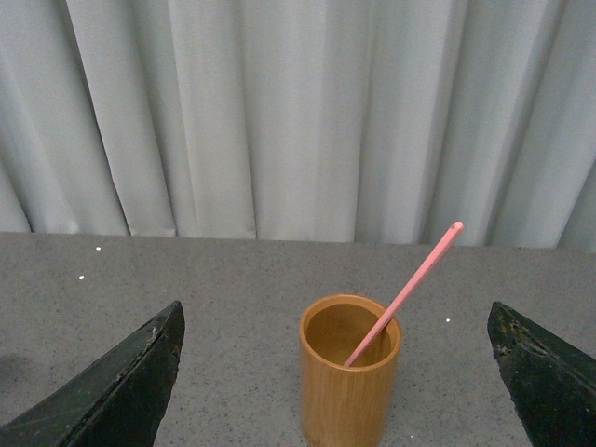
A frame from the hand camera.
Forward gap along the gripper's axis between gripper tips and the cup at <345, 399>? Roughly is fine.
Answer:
10 cm
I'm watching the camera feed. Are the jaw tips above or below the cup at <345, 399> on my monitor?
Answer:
above
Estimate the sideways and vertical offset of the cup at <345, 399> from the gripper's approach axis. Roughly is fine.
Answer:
right 3 cm; down 19 cm
